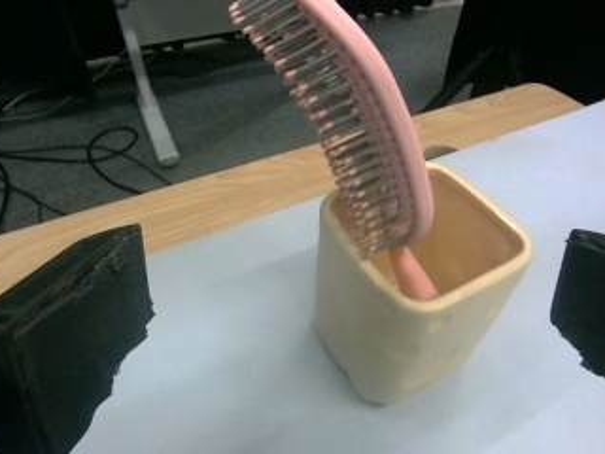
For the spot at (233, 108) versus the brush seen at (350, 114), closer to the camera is the brush seen at (350, 114).
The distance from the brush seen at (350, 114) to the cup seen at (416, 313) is 8 centimetres.
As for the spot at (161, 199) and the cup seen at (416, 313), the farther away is the spot at (161, 199).
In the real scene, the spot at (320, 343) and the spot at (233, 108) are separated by 147 centimetres, point to point.
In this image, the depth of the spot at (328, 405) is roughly 24 centimetres.
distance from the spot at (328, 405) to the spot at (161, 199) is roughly 25 centimetres
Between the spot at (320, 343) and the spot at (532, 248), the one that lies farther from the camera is the spot at (320, 343).
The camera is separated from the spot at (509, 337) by 28 centimetres.
